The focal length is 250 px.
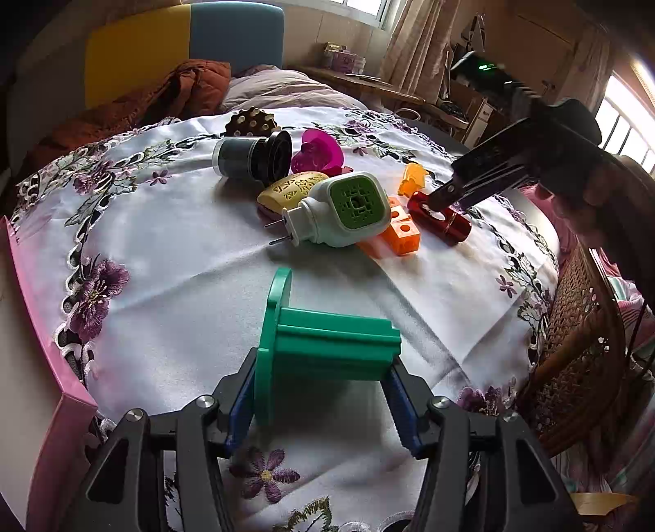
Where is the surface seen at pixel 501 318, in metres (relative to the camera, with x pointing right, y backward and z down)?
(0.161, -0.184, 0.030)

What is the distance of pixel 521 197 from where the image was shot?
1.517ft

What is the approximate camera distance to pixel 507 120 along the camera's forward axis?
172.2cm

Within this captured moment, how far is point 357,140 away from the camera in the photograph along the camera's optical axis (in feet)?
1.17

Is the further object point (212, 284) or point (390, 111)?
point (390, 111)

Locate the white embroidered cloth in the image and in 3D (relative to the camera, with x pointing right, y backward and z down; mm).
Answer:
(184, 262), at (-93, -152, -16)

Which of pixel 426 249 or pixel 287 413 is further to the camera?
pixel 426 249

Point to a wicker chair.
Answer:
(573, 348)

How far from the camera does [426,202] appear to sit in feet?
0.78

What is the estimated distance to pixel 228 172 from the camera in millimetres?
207

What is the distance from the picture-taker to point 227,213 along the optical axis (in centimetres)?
18.9

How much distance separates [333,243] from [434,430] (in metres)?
0.14

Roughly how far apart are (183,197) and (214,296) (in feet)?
0.38

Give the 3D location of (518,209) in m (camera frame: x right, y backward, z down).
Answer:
(0.407, -0.387, -0.158)

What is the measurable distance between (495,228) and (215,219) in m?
0.35

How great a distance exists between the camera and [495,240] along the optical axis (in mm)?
266

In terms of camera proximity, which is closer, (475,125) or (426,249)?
(426,249)

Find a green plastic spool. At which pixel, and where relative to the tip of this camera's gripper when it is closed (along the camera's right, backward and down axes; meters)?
[328, 342], offset (0.003, 0.030, -0.012)

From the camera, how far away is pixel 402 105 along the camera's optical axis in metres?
0.98

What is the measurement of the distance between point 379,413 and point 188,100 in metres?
0.69
